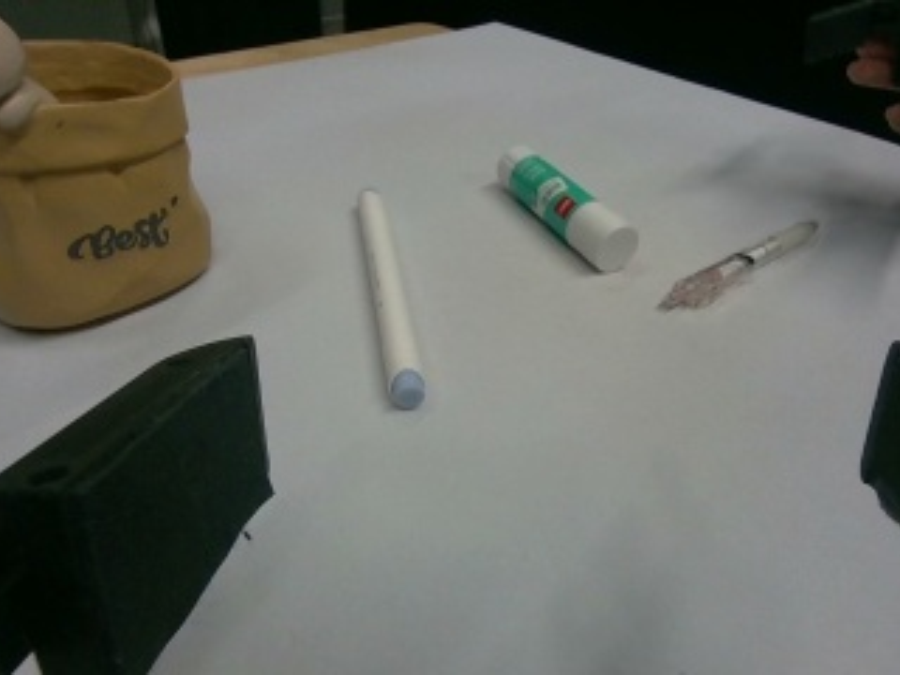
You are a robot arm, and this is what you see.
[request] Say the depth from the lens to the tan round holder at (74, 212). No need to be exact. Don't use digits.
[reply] nineteen centimetres
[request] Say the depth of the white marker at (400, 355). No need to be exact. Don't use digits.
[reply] twenty-one centimetres
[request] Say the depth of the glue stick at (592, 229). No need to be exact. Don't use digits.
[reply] twenty-nine centimetres
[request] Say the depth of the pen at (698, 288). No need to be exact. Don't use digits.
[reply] twenty-nine centimetres
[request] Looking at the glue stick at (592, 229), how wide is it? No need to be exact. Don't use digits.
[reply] two centimetres
